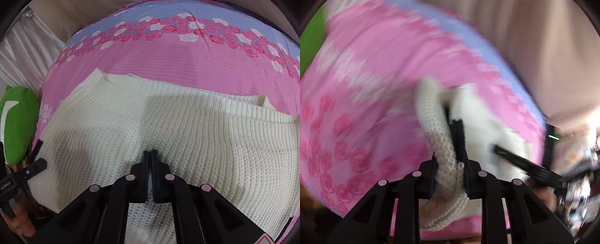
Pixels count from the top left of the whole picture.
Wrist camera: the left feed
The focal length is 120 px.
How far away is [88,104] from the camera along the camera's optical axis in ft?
0.511

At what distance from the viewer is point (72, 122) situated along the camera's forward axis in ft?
0.479

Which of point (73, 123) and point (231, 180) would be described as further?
point (73, 123)

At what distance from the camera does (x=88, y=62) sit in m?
0.227

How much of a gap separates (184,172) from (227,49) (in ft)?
0.669

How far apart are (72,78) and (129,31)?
0.619 feet

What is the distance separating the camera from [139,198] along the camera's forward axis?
65 millimetres

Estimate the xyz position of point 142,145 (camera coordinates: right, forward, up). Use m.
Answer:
(-0.009, 0.123, -0.020)

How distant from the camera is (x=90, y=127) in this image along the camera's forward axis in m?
0.140

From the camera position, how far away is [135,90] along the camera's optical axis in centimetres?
15.7

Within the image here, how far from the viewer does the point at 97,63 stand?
0.212 meters

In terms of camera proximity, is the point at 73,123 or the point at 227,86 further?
the point at 73,123

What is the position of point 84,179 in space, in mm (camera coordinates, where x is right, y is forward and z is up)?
(-85, 121, -67)

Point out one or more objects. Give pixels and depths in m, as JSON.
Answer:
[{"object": "cream knitted sweater", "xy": [168, 120], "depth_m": 0.128}, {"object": "pink bedcover", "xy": [168, 58], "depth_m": 0.160}]

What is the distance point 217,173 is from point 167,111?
0.088 meters

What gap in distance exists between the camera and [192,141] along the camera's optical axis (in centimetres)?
11.2

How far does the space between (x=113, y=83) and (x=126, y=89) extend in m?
0.028
